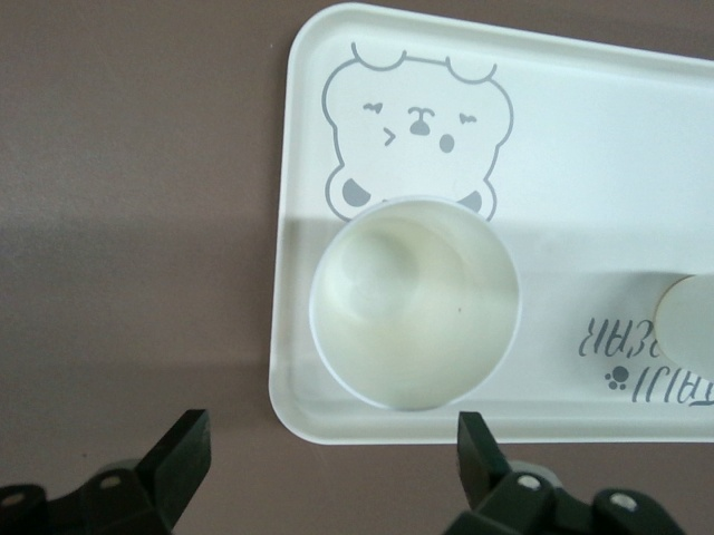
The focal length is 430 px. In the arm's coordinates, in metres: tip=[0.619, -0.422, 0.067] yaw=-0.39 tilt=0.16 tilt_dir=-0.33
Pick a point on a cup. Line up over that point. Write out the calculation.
Cup: at (415, 300)
Spot straight below the gripper: (321, 379)
Offset right in the picture ≈ 0.051 m
Offset up in the picture ≈ 0.041 m
Picture right, in the arm's axes = (cos(yaw), sin(yaw)) = (cos(-0.39), sin(-0.39)) = (0.925, -0.380)
Picture up, in the arm's axes = (-sin(yaw), cos(yaw)) = (0.380, 0.925)
Move = offset right * picture right + offset up * picture up = 0.051 * (0.925, -0.380) + 0.041 * (0.380, 0.925) = (0.063, 0.019) m
Goal = tip + move = (0.619, -0.422) + (0.063, 0.019) = (0.682, -0.403) m
Distance to move = sqrt(0.063^2 + 0.019^2) = 0.066 m
Lined up to begin with (within 0.02 m)? 0.066 >= 0.02, so no
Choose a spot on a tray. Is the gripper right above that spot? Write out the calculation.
Tray: at (576, 142)
Spot straight below the gripper: (321, 379)
Offset right in the picture ≈ 0.146 m
Offset up in the picture ≈ 0.126 m
Picture right, in the arm's axes = (cos(yaw), sin(yaw)) = (cos(-0.39), sin(-0.39)) = (0.925, -0.380)
Picture up, in the arm's axes = (-sin(yaw), cos(yaw)) = (0.380, 0.925)
Move = offset right * picture right + offset up * picture up = 0.146 * (0.925, -0.380) + 0.126 * (0.380, 0.925) = (0.183, 0.061) m
Goal = tip + move = (0.619, -0.422) + (0.183, 0.061) = (0.802, -0.361) m
Distance to move = sqrt(0.183^2 + 0.061^2) = 0.193 m
Lined up (within 0.02 m)? 0.193 >= 0.02, so no
